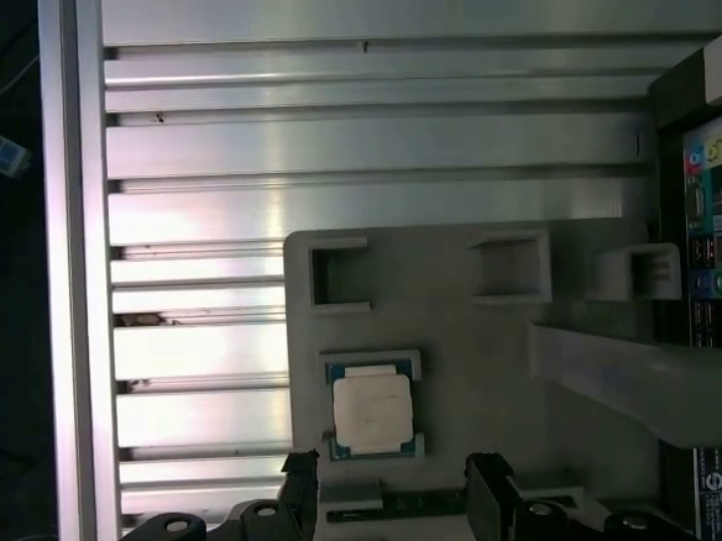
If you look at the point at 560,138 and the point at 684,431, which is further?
the point at 560,138

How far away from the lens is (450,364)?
11.14 inches

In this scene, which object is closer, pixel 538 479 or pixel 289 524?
pixel 289 524

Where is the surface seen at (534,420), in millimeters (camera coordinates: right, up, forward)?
(102, -88, 283)

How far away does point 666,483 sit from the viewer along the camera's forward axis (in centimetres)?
27.9

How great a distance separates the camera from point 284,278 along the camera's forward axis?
0.28m

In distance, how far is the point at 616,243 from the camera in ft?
0.94

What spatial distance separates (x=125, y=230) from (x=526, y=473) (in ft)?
0.91

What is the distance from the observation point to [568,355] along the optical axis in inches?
9.39

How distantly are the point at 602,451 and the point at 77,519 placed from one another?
312 mm

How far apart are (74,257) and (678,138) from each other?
1.170 feet

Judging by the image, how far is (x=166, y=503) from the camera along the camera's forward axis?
11.23 inches

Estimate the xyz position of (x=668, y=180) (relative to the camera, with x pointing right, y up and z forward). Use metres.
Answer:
(0.175, 0.051, 0.276)

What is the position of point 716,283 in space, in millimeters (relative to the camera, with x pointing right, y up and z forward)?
(188, -7, 255)

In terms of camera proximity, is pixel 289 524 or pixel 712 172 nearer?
pixel 289 524

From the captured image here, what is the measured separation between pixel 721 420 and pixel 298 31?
0.920ft

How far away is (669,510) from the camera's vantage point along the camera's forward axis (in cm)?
27.9

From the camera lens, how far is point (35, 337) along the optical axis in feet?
3.52

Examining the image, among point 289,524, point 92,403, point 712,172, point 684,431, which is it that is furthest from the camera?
point 92,403

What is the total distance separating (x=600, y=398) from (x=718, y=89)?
0.16 metres

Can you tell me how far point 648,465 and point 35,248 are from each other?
120.8 centimetres

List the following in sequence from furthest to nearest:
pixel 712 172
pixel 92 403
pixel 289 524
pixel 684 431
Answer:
pixel 92 403, pixel 712 172, pixel 684 431, pixel 289 524

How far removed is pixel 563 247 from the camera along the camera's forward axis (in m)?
0.29
